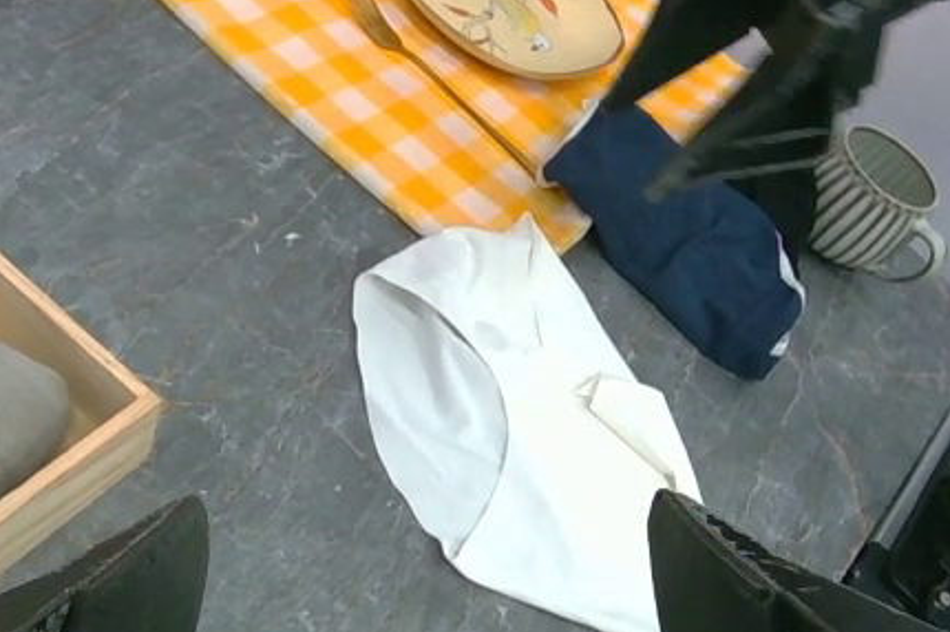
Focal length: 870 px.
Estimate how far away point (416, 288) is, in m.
0.467
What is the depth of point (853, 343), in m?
0.631
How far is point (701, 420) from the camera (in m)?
0.527
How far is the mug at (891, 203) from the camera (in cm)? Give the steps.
Real size ≈ 8.1 cm
Edges: (816, 198), (933, 206)
Size in pixels = √((933 - 816)² + (206 - 198)²) = 117 px
Depth = focal length × real size / size in pixels = 870 × 8.1 / 117 = 60.2 cm
